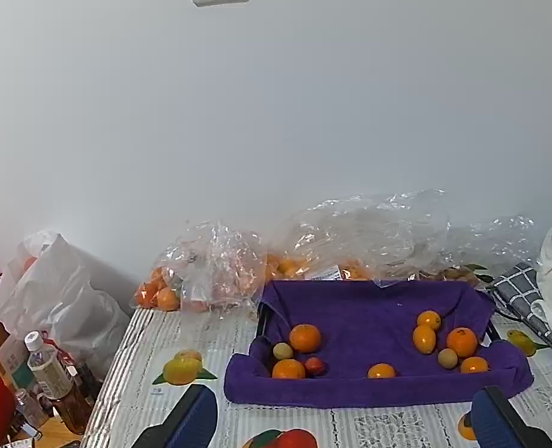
<question>The spot at (500, 156) closer than 130 centimetres to the lens?</question>
<answer>yes</answer>
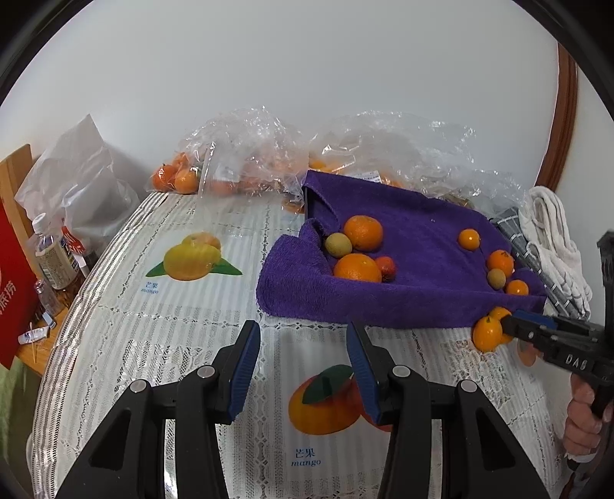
<question>The spot at (190, 232) closer than 15 centimetres to the lens?</question>
<answer>no</answer>
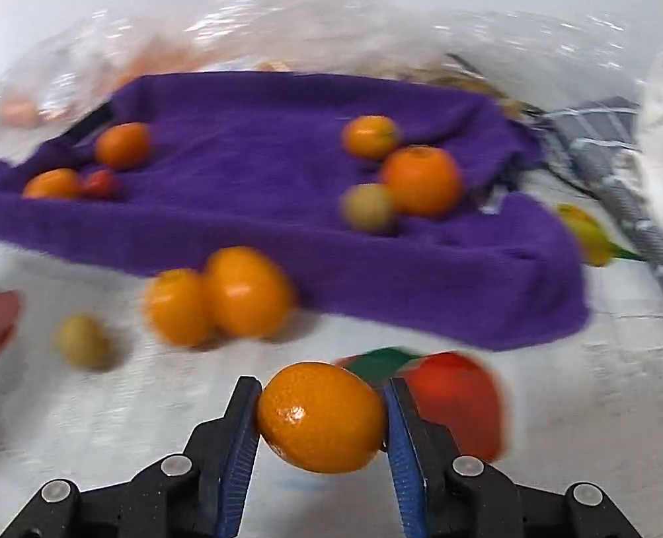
<question>The spot at (310, 360) closer than 8 centimetres to the lens?</question>
<answer>no</answer>
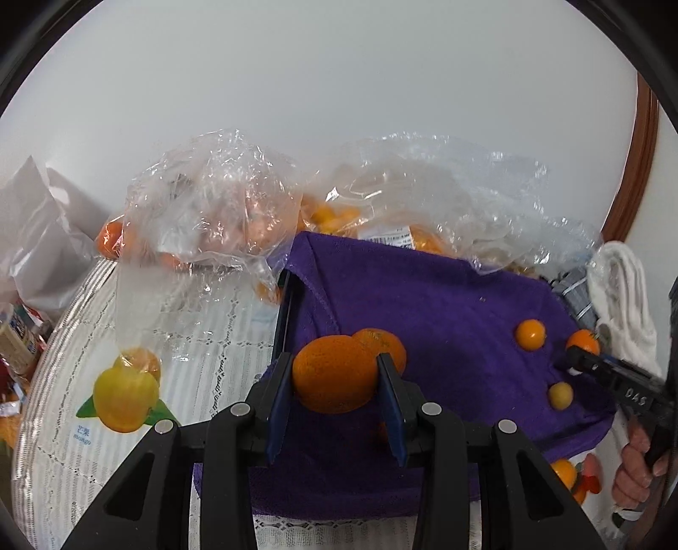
<question>The spot at (187, 347) closer than 33 centimetres to the lens?</question>
<answer>yes</answer>
